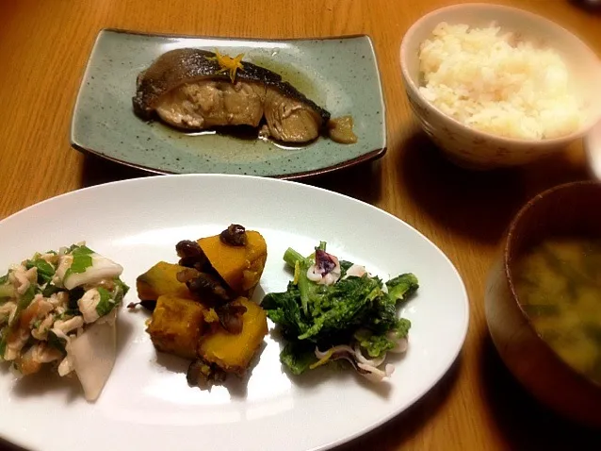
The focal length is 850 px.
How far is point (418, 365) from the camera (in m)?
0.417
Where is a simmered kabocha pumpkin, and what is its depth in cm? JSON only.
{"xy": [208, 302], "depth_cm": 41.7}
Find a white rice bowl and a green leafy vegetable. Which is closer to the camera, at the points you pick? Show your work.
White rice bowl: at (498, 82), depth ~ 49.7 cm
Green leafy vegetable: at (336, 311), depth ~ 41.5 cm
Depths: 41.5 < 49.7
Closer: green leafy vegetable
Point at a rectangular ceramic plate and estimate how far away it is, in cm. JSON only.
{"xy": [229, 154], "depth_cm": 52.7}
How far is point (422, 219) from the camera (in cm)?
49.2
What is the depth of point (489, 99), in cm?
49.6
